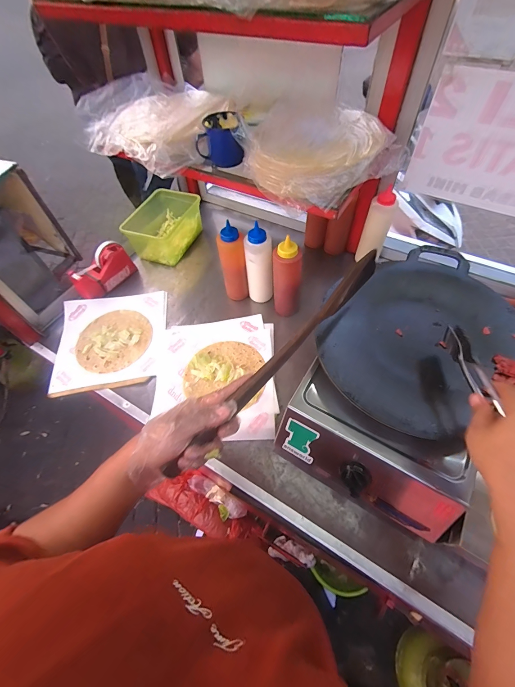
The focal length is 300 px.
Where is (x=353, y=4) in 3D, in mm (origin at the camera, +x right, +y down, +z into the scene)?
(102, -361, 317)

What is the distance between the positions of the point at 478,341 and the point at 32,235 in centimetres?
270.9

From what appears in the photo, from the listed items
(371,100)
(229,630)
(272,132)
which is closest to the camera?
(229,630)

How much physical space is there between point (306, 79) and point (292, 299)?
1.538 feet

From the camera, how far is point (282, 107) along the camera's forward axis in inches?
23.90

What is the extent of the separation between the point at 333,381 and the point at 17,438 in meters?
1.997

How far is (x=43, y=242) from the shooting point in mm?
2244

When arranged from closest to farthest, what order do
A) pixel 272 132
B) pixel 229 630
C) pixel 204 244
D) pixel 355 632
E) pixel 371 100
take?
pixel 229 630 < pixel 272 132 < pixel 371 100 < pixel 204 244 < pixel 355 632

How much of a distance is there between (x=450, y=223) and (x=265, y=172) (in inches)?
44.91

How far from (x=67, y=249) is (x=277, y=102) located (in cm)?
238.2

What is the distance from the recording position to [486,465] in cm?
29.8

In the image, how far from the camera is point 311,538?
49.7 centimetres

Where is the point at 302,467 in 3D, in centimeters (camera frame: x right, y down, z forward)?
(8.0, 21.9, 52.6)

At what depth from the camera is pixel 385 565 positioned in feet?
1.519

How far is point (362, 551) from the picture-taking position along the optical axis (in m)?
0.474

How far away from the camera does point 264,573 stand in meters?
0.390

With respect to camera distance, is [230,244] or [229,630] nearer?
[229,630]

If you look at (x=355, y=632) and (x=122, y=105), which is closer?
(x=122, y=105)

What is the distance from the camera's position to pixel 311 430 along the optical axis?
483 millimetres

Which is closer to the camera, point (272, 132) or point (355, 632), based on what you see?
point (272, 132)

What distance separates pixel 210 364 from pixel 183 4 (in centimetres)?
56.0

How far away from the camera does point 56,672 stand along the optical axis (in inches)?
6.54

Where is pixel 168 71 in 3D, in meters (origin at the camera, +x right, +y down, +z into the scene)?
(-0.232, -0.706, 0.775)
